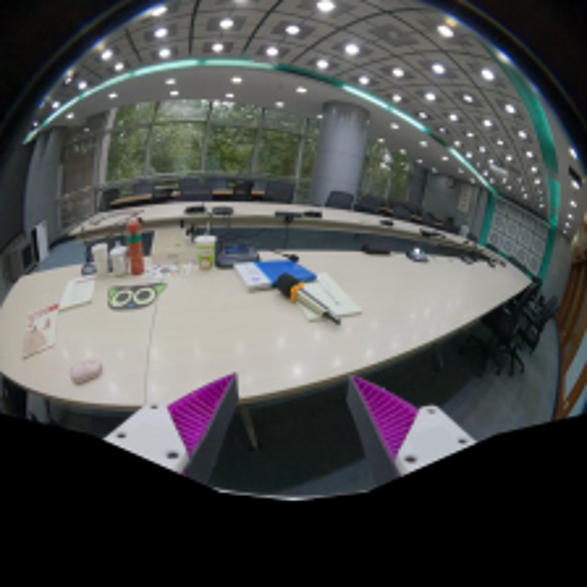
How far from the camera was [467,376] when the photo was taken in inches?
60.63

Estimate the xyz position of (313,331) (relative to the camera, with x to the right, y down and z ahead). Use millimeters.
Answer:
(57, 114, 667)

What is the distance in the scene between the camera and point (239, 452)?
0.95 metres

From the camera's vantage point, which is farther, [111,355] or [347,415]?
[347,415]

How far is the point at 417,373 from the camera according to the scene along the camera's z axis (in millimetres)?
1564

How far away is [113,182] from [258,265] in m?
5.33

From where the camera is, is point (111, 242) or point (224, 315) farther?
point (111, 242)

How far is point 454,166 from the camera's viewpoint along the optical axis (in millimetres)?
5432

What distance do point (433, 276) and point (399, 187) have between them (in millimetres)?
7849

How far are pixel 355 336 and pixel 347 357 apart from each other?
103mm

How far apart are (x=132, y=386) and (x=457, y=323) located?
46.11 inches

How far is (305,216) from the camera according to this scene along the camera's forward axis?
221.2 cm

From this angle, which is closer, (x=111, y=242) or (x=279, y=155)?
(x=111, y=242)

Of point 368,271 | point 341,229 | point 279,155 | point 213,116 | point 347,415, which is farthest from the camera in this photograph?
point 279,155

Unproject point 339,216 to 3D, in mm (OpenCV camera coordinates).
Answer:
(554, -933, 2653)

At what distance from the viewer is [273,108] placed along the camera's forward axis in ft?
13.82

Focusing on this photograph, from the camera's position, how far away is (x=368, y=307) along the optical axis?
831 millimetres

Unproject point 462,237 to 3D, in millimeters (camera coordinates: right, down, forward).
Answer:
(4478, -1478, 4718)

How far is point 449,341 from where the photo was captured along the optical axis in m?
1.99

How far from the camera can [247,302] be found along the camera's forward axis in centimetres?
74.7

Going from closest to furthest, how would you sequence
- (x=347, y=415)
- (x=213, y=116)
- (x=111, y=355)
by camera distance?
1. (x=111, y=355)
2. (x=347, y=415)
3. (x=213, y=116)

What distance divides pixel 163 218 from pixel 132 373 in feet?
5.63

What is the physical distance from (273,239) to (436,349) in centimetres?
228.3
